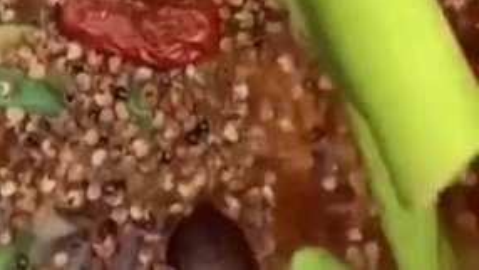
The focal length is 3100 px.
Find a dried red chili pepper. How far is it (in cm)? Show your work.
Location: (143, 24)
Edge pixels: (61, 10), (220, 36)
Size in pixels = √((220 − 61)² + (36 − 10)²) = 161 px
Real size ≈ 3.2 cm
Depth = focal length × real size ÷ size in pixels = 3100 × 3.2 ÷ 161 = 61.6 cm
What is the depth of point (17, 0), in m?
0.62
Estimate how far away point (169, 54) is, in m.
0.60
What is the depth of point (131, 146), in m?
0.60
